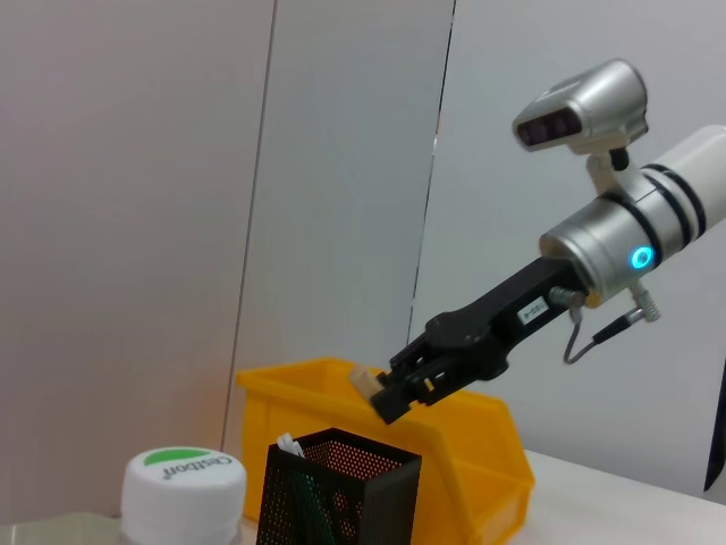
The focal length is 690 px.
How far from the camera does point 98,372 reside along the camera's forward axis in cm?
50.7

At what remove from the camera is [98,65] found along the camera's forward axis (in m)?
0.467

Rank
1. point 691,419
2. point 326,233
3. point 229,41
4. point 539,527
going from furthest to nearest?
point 691,419 → point 326,233 → point 539,527 → point 229,41

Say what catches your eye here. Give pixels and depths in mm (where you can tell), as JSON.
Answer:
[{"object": "holder", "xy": [340, 487], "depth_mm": 393}, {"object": "pale beige block", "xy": [366, 380]}]

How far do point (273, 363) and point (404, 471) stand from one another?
0.297 m

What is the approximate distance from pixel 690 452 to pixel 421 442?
0.538 m

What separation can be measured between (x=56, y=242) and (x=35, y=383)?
3.73 inches

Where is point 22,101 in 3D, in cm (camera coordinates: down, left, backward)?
(-10.6, 20.3, -42.6)

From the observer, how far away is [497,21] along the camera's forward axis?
95.9cm

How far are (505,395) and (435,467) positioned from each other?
504mm

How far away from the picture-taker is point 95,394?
0.507 m

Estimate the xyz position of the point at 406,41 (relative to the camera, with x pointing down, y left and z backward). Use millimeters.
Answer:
(-291, -63, -862)

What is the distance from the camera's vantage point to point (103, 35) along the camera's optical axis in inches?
18.44

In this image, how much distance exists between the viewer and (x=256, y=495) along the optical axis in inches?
22.16

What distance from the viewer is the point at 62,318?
18.63 inches

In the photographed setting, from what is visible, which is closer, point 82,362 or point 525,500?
point 82,362

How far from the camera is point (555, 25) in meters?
0.927

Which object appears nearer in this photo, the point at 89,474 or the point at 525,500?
the point at 89,474
